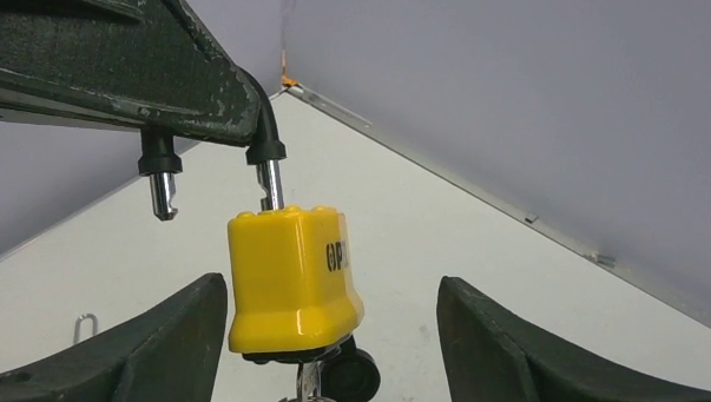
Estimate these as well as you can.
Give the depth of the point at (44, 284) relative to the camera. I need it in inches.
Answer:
The point at (44, 284) sits about 24.8in away.
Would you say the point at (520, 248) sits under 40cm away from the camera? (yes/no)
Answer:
no
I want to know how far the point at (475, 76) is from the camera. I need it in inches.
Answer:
Close to 29.2in.
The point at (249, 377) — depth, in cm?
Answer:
The point at (249, 377) sits about 57.1cm away.
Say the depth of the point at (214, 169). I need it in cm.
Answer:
About 80.5cm from the camera.
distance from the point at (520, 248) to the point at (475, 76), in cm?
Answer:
roughly 25.6cm
